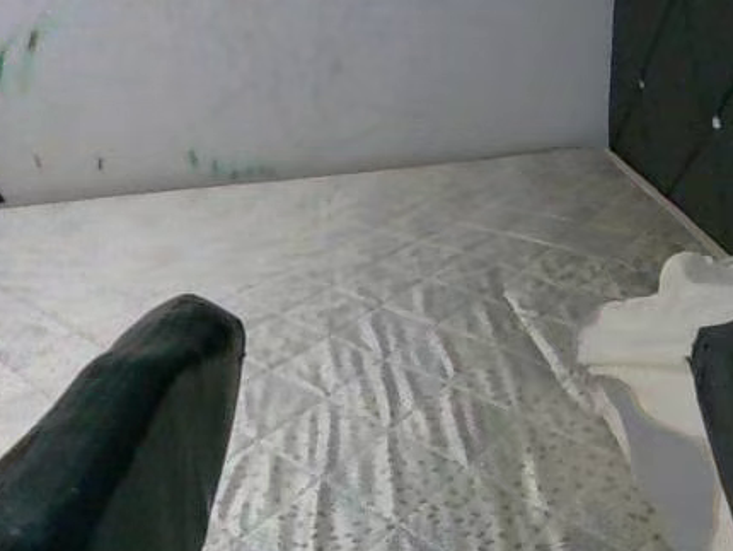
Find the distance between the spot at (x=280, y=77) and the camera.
I'd estimate 1.342 m.
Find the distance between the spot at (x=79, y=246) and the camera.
I'd estimate 1.216 m.
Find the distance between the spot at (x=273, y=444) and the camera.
I'd estimate 0.712 m.
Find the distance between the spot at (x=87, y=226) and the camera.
I'd estimate 1.297 m.
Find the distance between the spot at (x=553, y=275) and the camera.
I'd estimate 0.955 m.
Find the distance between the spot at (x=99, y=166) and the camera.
I'd estimate 1.418 m.
